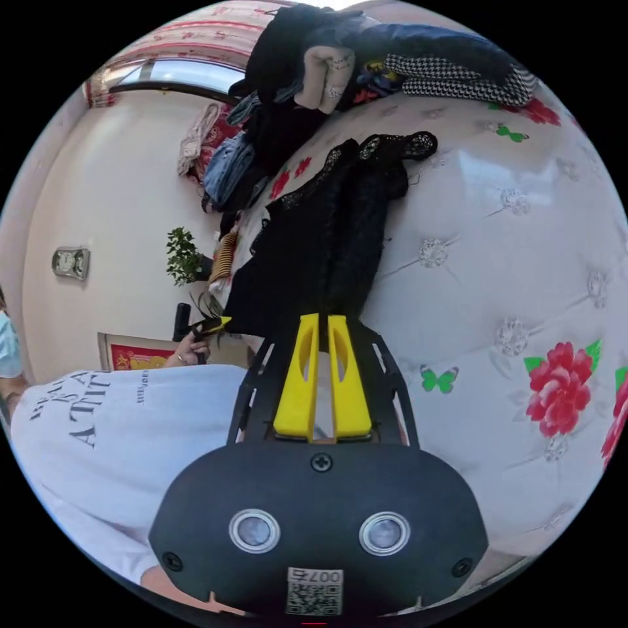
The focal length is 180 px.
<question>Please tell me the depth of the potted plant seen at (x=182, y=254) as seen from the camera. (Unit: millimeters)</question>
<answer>The potted plant seen at (x=182, y=254) lies at roughly 1140 millimeters from the camera.</answer>
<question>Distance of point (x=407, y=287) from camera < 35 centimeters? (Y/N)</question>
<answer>Y.</answer>
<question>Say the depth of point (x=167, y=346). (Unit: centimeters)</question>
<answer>The camera sees point (x=167, y=346) at a depth of 170 centimeters.</answer>
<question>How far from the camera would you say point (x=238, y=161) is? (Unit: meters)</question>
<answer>The depth of point (x=238, y=161) is 0.60 meters.</answer>
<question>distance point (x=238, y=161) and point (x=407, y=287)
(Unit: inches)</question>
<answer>Point (x=407, y=287) lies at a distance from point (x=238, y=161) of about 36 inches.</answer>
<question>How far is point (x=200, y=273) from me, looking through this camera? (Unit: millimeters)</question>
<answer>Seen from the camera, point (x=200, y=273) lies at a depth of 1193 millimeters.</answer>
